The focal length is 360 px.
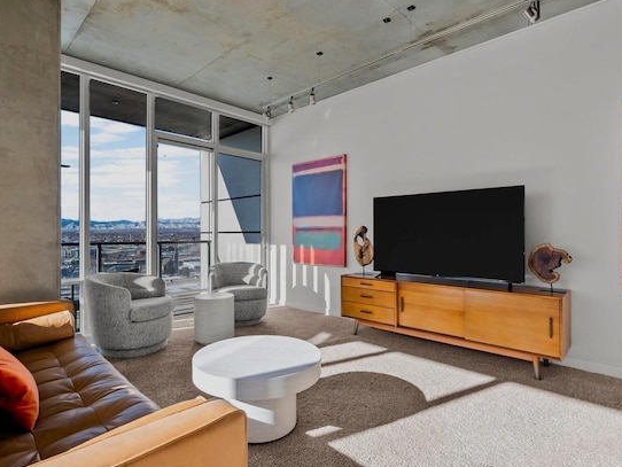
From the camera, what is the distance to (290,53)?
3.96m

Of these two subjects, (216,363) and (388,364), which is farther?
(388,364)

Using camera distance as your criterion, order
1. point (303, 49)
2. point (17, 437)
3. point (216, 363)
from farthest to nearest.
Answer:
point (303, 49) > point (216, 363) > point (17, 437)

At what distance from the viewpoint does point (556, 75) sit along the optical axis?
10.6 feet

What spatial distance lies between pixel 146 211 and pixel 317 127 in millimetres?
2656

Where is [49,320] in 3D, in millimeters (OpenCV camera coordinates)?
(-1794, 598, 2521)

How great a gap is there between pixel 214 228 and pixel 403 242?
9.34 feet

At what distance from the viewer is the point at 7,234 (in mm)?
2809

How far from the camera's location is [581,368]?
3114mm

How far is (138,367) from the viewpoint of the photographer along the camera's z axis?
318 centimetres

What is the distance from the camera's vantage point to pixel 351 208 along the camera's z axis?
4921 mm

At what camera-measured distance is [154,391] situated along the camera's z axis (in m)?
2.68

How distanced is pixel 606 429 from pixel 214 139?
17.1 feet

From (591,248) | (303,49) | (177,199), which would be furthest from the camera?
(177,199)

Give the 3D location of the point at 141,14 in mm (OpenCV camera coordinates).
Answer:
(-1546, -2003, 3274)

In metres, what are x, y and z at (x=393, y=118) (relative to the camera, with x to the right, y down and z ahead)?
(1.03, -1.44, 4.48)

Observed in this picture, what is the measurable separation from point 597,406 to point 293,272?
3994 millimetres

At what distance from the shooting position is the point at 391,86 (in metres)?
4.49

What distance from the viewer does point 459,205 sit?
11.7 ft

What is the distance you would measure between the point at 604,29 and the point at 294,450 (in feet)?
13.0

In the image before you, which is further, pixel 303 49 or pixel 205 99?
pixel 205 99

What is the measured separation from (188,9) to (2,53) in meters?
1.48
